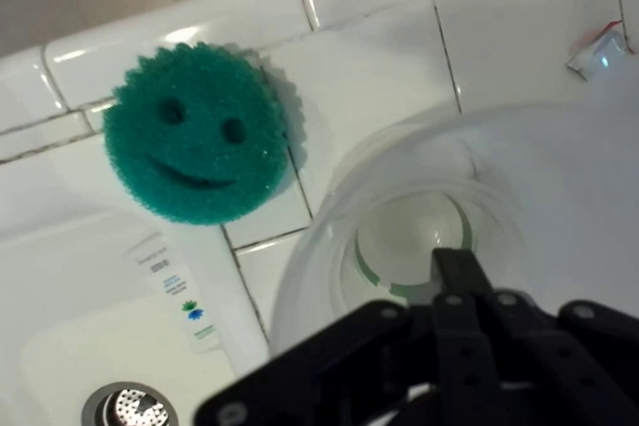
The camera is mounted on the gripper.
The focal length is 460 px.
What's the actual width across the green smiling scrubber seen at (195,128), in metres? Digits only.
0.094
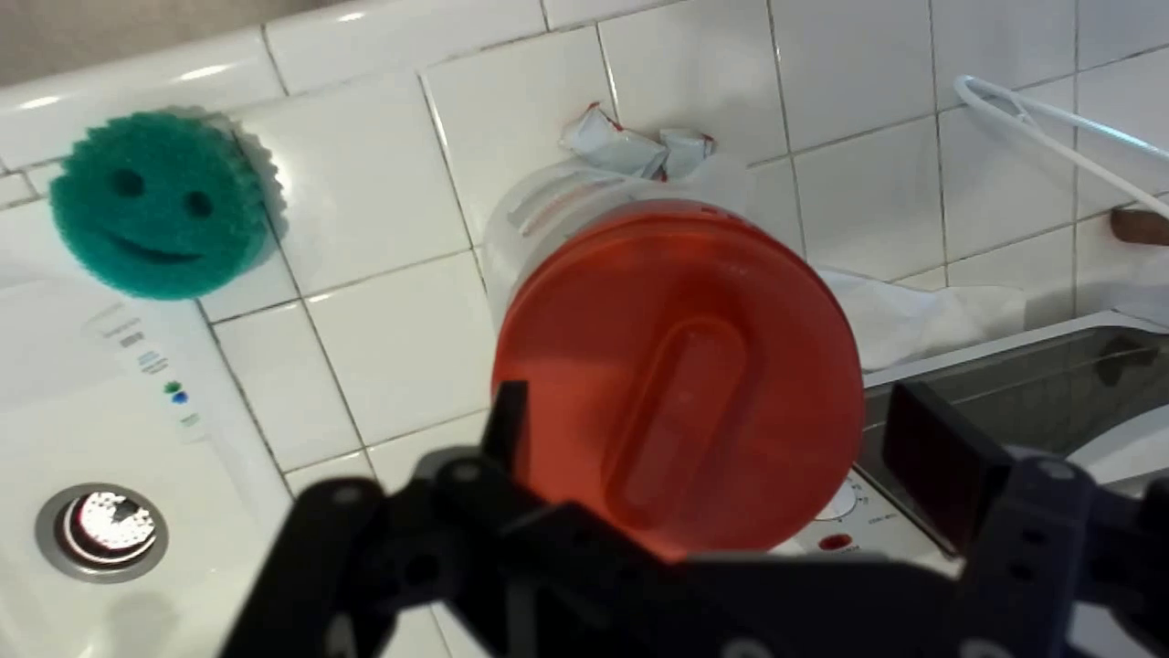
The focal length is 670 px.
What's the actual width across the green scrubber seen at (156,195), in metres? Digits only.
0.098
